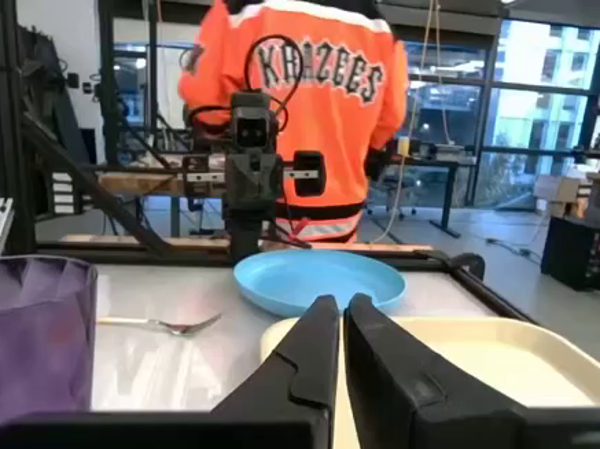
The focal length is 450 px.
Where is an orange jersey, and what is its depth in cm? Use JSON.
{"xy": [323, 28], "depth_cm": 81.9}
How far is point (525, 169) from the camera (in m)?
4.972
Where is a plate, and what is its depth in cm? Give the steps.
Position in the image: (283, 276)
Endpoints: (238, 283), (405, 283)
Apparent size = 405 - 238 = 167 px
Physical size ≈ 23.7 cm
Distance from the camera = focal length · physical size / apparent size = 450 · 23.7 / 167 = 63.9 cm
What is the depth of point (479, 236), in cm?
416.3
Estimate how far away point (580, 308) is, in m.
2.847
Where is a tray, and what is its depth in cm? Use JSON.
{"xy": [511, 352], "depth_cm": 51.1}
